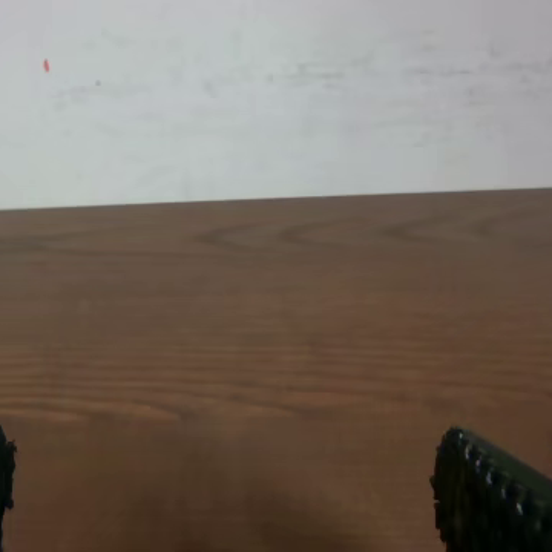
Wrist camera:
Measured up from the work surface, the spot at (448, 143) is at 6.1 cm.
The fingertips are 16.5 cm off the work surface.
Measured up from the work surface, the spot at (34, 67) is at 16.5 cm.
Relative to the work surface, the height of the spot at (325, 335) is 0.0 cm.
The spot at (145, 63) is 16.3 cm above the work surface.
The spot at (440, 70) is 14.2 cm above the work surface.
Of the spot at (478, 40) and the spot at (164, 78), the spot at (164, 78) is lower.
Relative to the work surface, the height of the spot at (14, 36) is 19.6 cm.
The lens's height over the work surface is 24.3 cm.
